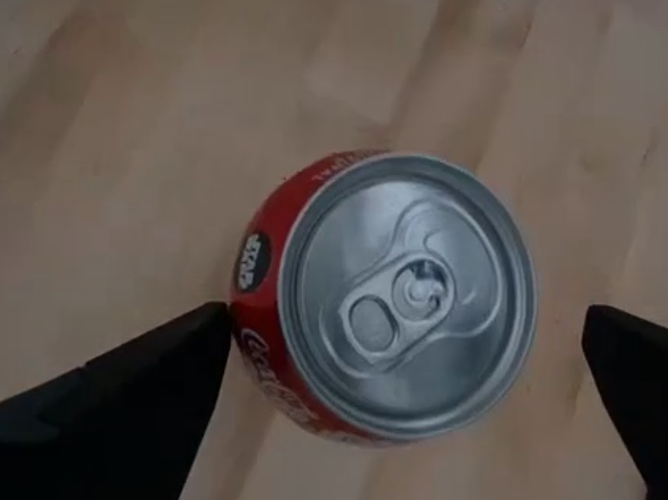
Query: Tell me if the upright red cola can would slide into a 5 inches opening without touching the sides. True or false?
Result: True
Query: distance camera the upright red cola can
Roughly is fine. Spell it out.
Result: Four inches
